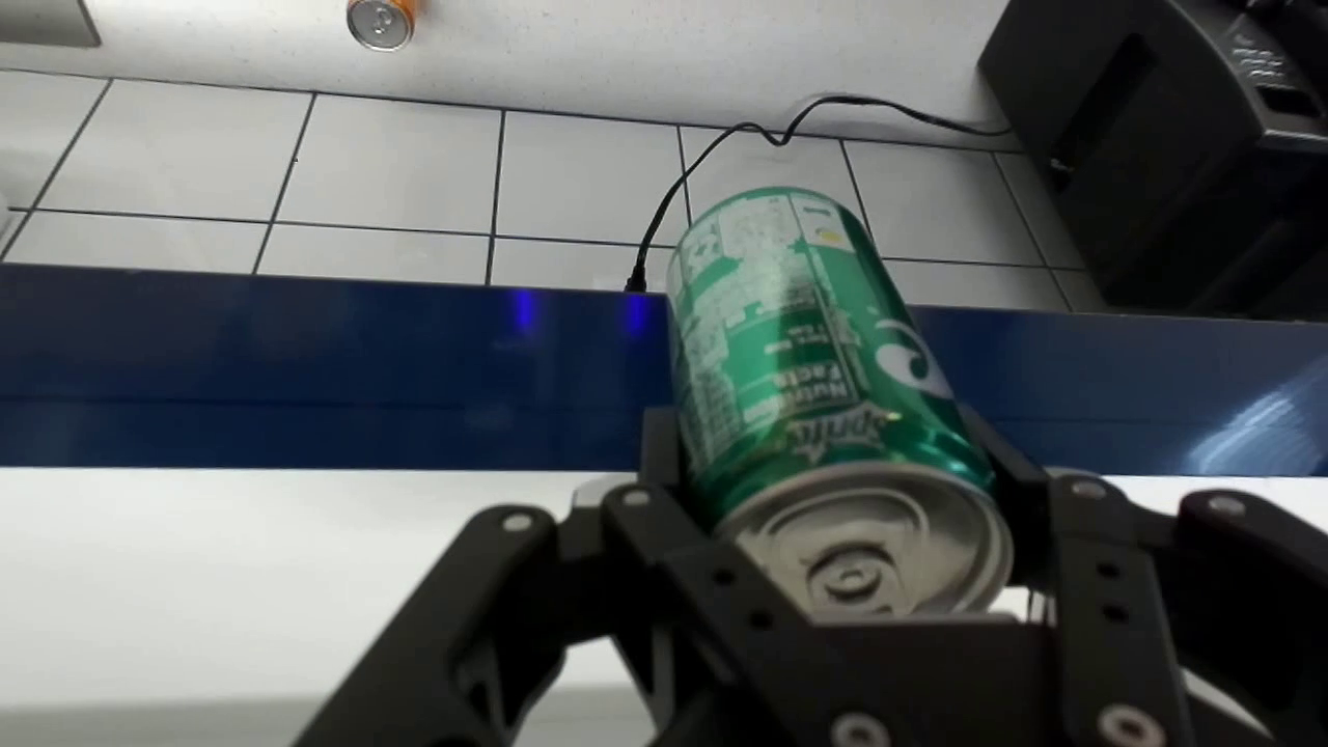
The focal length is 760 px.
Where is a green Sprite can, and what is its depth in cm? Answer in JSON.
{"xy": [836, 465], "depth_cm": 12.4}
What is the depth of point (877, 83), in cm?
87.5
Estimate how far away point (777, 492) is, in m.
0.125
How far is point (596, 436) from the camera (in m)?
0.235
